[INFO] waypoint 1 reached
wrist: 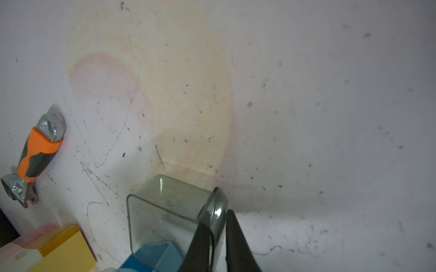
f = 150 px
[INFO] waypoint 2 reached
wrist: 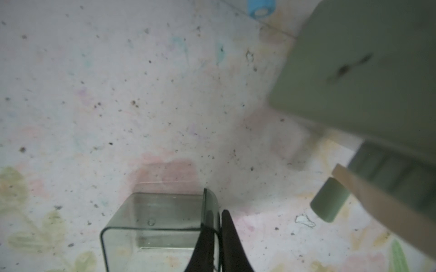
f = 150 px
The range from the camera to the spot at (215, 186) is 0.100 m.
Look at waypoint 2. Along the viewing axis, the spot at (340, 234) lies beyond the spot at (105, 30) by 0.048 m.
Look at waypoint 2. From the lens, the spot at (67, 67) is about 0.076 m away.
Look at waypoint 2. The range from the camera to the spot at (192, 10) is 0.073 m.
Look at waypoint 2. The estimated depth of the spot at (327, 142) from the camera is 0.098 m.
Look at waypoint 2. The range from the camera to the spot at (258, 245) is 0.116 m.
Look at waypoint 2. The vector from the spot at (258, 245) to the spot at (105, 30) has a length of 0.159 m.
